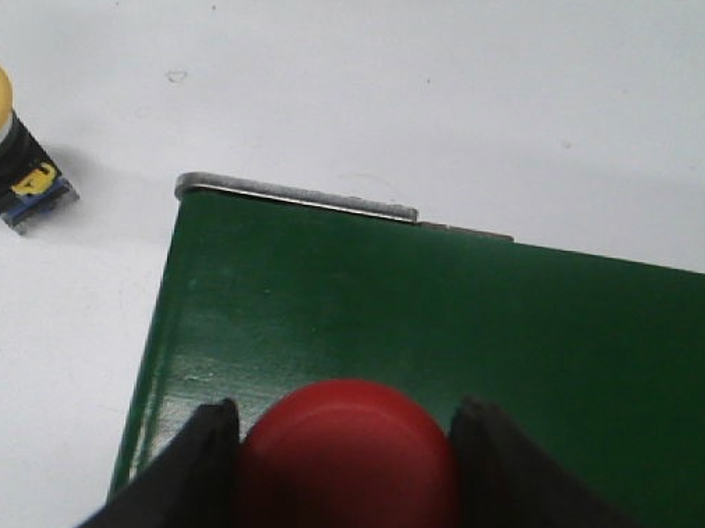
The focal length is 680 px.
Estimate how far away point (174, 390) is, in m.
0.207
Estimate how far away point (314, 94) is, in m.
0.317
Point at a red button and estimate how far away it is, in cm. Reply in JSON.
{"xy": [346, 518], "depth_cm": 11.1}
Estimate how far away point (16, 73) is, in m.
0.310
